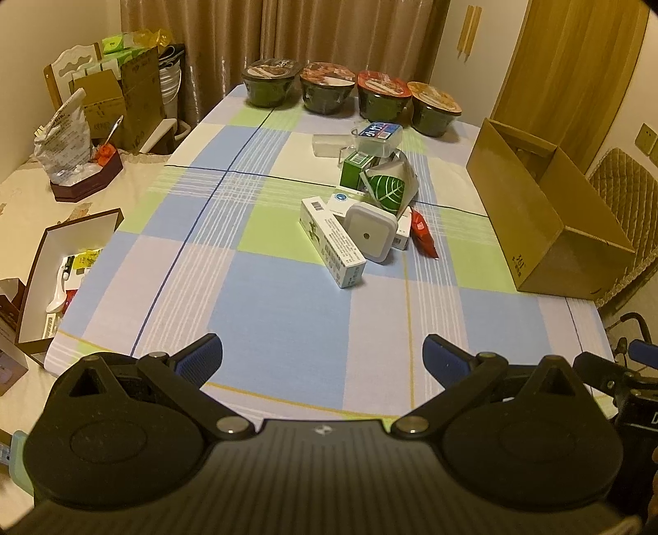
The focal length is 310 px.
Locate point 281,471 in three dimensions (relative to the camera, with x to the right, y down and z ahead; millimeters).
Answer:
(-8, 38, 47)

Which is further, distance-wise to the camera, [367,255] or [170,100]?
[170,100]

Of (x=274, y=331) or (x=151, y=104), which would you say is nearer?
(x=274, y=331)

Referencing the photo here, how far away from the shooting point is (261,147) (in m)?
0.540

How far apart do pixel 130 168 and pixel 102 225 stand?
401 mm

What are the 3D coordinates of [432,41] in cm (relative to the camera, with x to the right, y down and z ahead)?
(56.5, -114.7, 121.3)

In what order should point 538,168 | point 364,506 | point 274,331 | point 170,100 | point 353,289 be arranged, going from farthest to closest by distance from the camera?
point 170,100 > point 538,168 > point 353,289 > point 274,331 > point 364,506

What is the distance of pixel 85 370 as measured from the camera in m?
0.066

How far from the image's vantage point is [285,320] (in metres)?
0.318

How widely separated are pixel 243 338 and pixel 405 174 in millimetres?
301

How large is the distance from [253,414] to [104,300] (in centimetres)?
22.2

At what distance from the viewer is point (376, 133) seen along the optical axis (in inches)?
17.27

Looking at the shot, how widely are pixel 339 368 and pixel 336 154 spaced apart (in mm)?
391

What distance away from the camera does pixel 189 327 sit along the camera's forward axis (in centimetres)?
29.5

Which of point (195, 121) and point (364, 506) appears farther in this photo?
point (195, 121)

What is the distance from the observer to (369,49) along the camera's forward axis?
1.303 m

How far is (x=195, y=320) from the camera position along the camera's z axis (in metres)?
0.302

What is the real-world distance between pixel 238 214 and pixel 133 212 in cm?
16.8

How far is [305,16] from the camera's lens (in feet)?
3.875

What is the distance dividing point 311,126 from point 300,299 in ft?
1.433

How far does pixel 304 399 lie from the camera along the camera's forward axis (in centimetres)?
26.5

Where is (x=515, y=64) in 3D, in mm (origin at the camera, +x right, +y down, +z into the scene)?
(548, -565, 607)

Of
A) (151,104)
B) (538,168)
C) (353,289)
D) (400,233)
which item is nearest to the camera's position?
(353,289)
